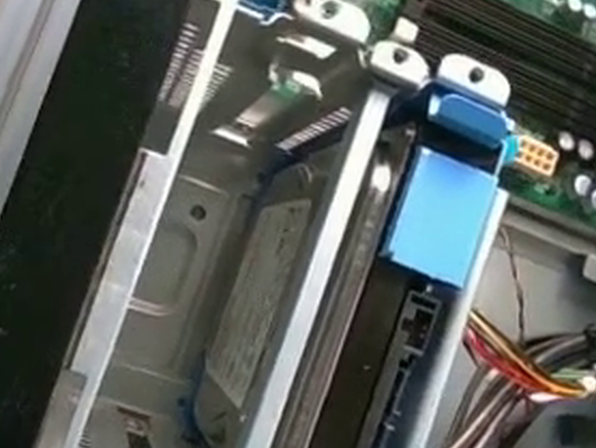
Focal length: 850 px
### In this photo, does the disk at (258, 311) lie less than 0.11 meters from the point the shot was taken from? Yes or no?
No

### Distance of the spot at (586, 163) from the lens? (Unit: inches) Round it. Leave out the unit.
14

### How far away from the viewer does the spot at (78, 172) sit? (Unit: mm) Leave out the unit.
156

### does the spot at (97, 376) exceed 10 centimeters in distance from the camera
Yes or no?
Yes

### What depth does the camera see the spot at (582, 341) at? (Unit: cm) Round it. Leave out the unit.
31

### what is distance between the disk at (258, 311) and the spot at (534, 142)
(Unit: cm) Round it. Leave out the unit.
15

